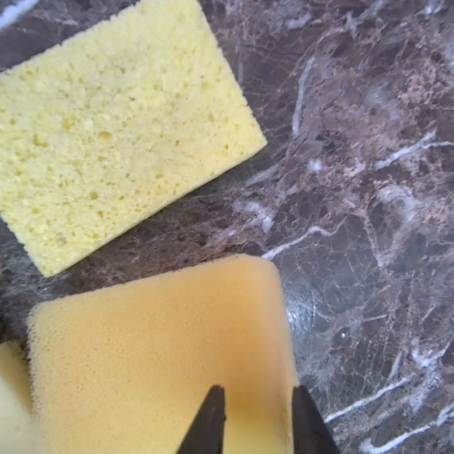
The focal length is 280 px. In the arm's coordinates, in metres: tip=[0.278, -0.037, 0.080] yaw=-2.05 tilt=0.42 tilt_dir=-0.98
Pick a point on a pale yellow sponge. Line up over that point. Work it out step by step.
Pale yellow sponge: at (94, 131)
Where the gripper would land: (232, 320)
Error right in the image ≈ -0.065 m
Error up in the image ≈ 0.095 m
Image right, in the arm's axes = (cos(yaw), sin(yaw)) = (cos(-2.05), sin(-2.05)) = (-0.461, -0.887)
Image up, in the arm's axes = (-sin(yaw), cos(yaw)) = (0.887, -0.461)
Move = error right × image right + error up × image up = -0.065 × (-0.461, -0.887) + 0.095 × (0.887, -0.461) = (0.114, 0.014) m
New position = tip + move = (0.278, -0.037) + (0.114, 0.014) = (0.392, -0.023) m
Distance to move = √(0.114² + 0.014²) = 0.115 m
Lined up before the move (within 0.02 m)? 0.115 ≥ 0.02, so no
